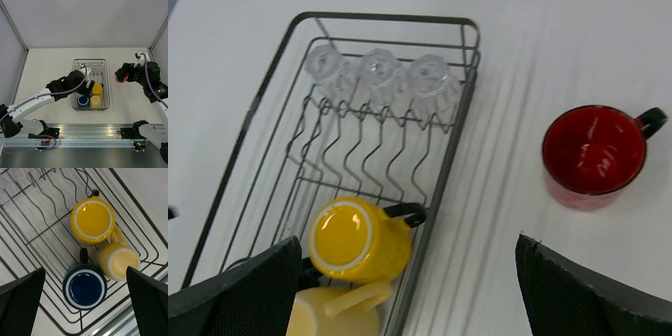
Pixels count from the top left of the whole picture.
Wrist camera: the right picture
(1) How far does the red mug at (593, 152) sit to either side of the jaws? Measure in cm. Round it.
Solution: 20 to the right
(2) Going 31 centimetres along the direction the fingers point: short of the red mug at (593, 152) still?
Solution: No
